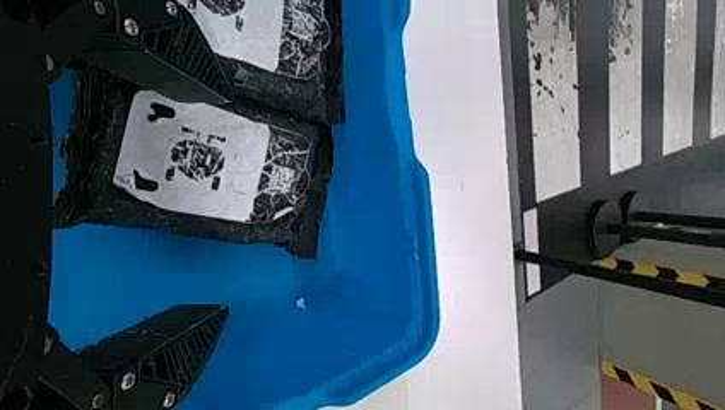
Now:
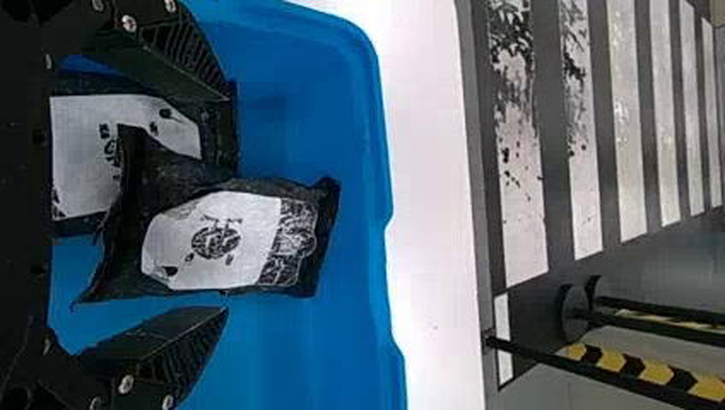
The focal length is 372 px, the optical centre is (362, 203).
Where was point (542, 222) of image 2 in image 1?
[576, 135]
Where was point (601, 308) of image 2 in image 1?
[636, 222]
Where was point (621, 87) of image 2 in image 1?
out of view
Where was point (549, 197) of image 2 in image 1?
[585, 108]
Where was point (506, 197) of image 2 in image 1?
[538, 108]
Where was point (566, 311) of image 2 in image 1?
[598, 227]
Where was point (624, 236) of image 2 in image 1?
[667, 149]
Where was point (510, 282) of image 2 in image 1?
[540, 197]
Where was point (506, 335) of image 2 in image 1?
[535, 248]
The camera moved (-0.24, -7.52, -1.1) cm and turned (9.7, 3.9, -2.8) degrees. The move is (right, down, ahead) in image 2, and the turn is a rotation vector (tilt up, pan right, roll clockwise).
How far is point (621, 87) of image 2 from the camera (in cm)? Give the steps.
Same point in image 1: out of view, so can't triangulate
Depth by eye ≈ 271.0 cm
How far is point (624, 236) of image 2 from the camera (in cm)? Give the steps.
Same point in image 1: (667, 149)
Lens distortion: small
Corrected for the turn = (667, 149) rotated by (-9.7, -3.9, 2.8) degrees = (626, 227)
Parallax in y = 227 - 236 = -9 px, too small to triangulate
Depth by eye ≈ 267.7 cm
